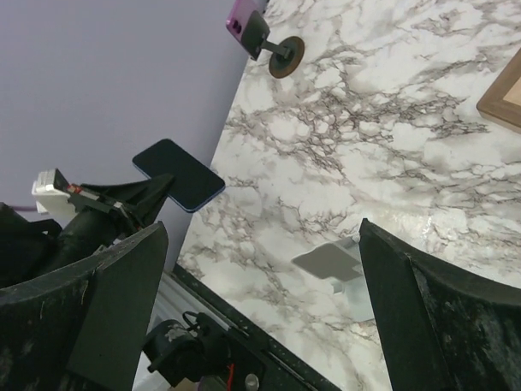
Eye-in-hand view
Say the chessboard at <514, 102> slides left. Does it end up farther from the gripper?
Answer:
No
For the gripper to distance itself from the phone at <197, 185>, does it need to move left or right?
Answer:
Right
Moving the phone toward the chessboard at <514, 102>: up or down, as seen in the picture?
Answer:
Up
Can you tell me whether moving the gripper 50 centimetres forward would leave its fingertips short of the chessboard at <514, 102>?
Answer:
No
